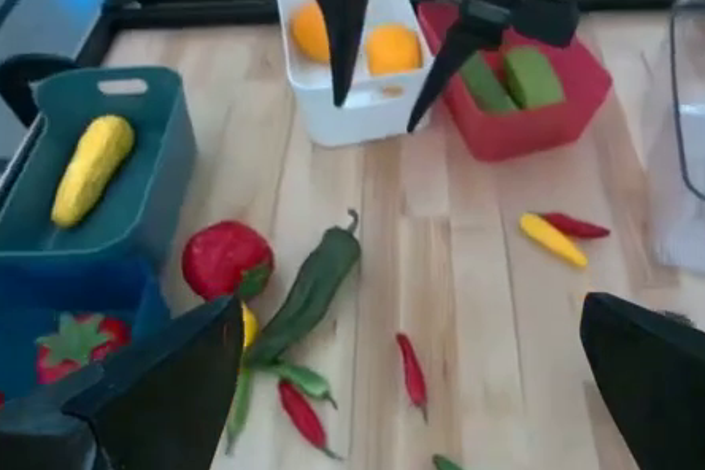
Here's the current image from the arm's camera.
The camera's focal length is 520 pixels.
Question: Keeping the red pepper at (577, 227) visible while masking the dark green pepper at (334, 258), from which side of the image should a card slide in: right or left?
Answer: Left.

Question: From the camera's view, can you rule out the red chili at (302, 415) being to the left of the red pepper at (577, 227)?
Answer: No.

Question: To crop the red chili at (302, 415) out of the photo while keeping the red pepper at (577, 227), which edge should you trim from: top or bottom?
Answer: Bottom.

